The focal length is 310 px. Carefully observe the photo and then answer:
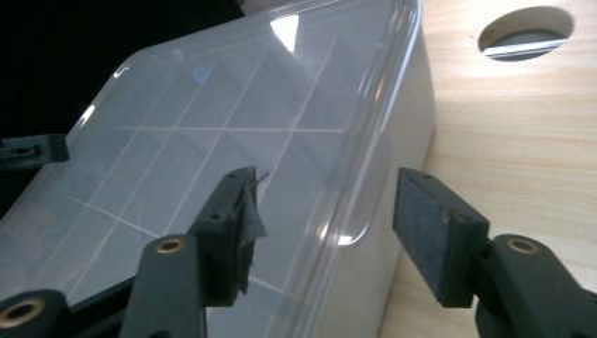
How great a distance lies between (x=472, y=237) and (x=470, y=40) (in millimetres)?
204

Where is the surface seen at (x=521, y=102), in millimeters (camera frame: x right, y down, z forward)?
(131, -39, 178)

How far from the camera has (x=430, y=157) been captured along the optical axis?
7.41 inches

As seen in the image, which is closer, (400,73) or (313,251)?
(313,251)

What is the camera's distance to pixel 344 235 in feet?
0.330

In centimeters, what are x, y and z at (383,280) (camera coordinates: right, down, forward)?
(4.1, 5.4, 14.7)

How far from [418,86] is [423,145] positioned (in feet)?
0.129

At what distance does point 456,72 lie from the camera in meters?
0.211

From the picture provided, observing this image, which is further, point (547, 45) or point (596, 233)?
point (547, 45)

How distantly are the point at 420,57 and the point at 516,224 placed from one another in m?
0.094

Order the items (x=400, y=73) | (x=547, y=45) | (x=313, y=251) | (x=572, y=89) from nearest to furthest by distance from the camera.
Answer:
(x=313, y=251) < (x=400, y=73) < (x=572, y=89) < (x=547, y=45)

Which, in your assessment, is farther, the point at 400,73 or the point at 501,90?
the point at 501,90

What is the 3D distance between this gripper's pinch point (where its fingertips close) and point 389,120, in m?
0.038

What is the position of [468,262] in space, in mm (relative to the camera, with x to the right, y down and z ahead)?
(40, 22, 72)

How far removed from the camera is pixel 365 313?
0.430 ft

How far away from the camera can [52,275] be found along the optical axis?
0.681 feet

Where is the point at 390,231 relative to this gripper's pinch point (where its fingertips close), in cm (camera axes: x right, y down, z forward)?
(3.6, 2.4, 3.5)

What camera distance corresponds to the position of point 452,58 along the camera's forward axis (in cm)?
21.8

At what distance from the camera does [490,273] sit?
6.5cm

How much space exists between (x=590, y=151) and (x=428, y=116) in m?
0.076

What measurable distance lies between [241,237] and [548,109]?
185mm

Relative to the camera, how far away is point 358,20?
18.5 centimetres

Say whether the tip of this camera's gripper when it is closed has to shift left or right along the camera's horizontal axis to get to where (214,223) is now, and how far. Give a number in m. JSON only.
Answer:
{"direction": "left", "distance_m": 0.028}

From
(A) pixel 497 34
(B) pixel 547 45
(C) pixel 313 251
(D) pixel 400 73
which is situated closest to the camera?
(C) pixel 313 251

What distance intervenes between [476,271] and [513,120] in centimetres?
14.3

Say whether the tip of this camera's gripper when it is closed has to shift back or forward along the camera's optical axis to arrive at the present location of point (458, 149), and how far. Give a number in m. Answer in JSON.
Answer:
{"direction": "forward", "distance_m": 0.069}

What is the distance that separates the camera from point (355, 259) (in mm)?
111
